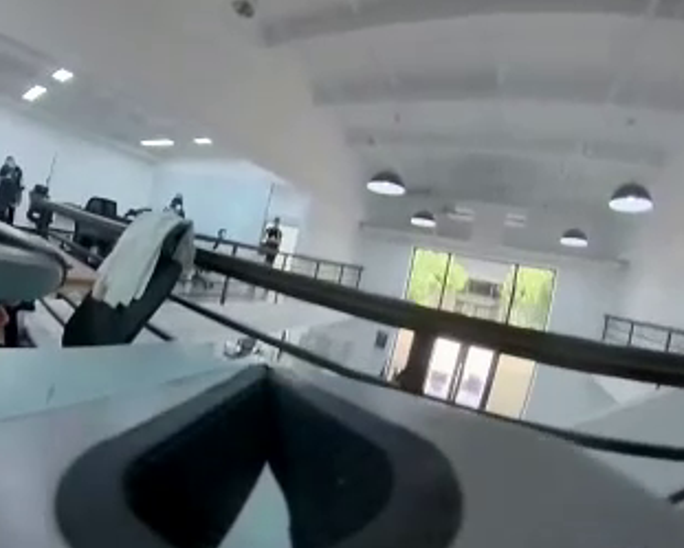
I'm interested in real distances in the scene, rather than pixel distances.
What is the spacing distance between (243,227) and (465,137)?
13.714 feet

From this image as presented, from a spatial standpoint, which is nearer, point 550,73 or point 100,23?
point 100,23

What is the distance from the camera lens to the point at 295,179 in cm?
535.4

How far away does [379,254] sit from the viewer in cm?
668.9

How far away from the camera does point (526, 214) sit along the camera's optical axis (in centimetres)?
605.7

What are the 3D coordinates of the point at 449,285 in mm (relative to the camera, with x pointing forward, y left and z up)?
(6465, -2073, -241)

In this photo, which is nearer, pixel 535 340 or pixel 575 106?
pixel 535 340

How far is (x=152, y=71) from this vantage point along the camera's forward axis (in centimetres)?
259.6

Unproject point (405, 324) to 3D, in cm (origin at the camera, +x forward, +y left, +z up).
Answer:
(91.8, -17.3, -13.8)

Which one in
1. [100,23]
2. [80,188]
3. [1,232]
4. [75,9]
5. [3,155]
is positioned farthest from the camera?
[80,188]

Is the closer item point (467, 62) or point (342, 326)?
point (467, 62)

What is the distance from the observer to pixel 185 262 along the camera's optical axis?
1.142 m

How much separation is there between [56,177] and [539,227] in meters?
8.909

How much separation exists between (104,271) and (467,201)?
20.922 ft

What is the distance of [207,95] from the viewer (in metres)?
3.334

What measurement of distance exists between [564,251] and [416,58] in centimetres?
441.7

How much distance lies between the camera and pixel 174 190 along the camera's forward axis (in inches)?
214.25

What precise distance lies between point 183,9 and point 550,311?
7347 millimetres

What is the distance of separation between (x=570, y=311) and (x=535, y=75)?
160.75 inches

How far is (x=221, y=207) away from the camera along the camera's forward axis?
542.4cm

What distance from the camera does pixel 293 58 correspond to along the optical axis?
414.9 cm

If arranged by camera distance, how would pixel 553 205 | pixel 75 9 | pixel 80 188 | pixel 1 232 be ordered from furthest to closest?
pixel 553 205 > pixel 80 188 > pixel 75 9 > pixel 1 232

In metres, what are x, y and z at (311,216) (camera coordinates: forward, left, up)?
(5.764, 0.532, 1.000)
